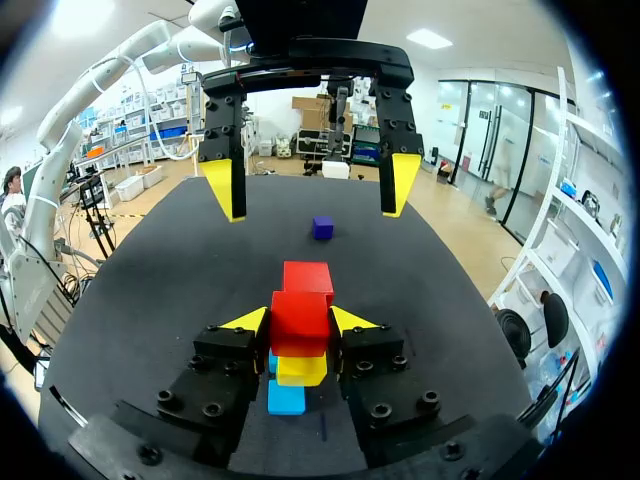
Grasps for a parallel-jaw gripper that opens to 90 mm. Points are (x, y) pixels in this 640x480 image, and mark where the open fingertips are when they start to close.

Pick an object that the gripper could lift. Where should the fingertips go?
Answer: [[309, 221], [336, 243]]

